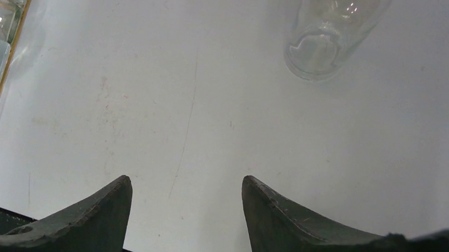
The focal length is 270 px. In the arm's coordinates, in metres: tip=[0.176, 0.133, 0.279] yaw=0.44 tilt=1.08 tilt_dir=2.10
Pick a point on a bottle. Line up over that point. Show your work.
Bottle: pixel (329, 36)
Where the gripper would land: (220, 194)
Gap right in the picture: about 0.183 m
Gap up in the picture: about 0.245 m
Picture right, in the arm's axes = (cos(yaw), sin(yaw)) = (cos(0.44), sin(0.44)) = (0.905, 0.426)
Picture up, in the arm's axes = (-sin(yaw), cos(yaw)) = (-0.426, 0.905)
Move = gap right * picture right + gap up * picture up = 0.183 * (0.905, 0.426) + 0.245 * (-0.426, 0.905) = (0.061, 0.300) m
Target = tip + move = (0.176, 0.133) + (0.061, 0.300) = (0.237, 0.433) m
Distance to move = sqrt(0.061^2 + 0.300^2) = 0.306 m
Lined up before the move (within 0.02 m)? 0.306 >= 0.02, so no
